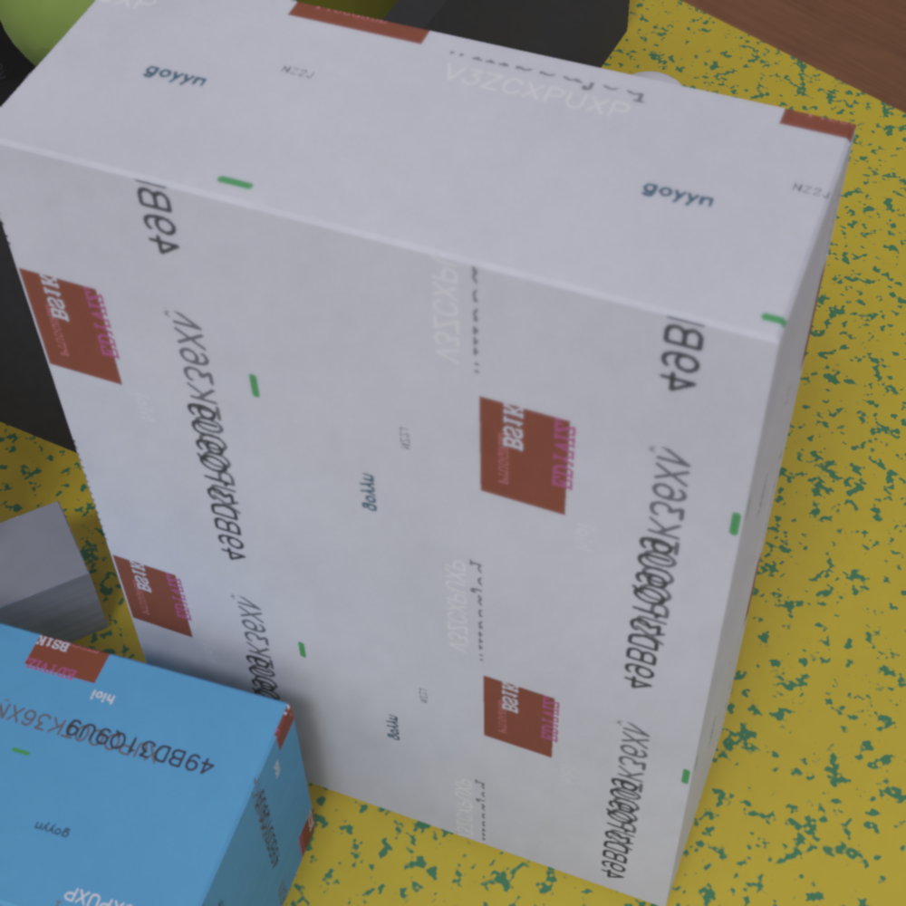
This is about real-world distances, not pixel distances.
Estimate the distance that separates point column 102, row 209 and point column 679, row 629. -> 0.143 meters.
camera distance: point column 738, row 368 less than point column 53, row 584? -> Yep.
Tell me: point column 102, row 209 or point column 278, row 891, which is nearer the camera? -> Point column 102, row 209.
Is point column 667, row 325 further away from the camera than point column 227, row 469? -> Nope.
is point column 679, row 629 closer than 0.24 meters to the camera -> Nope.
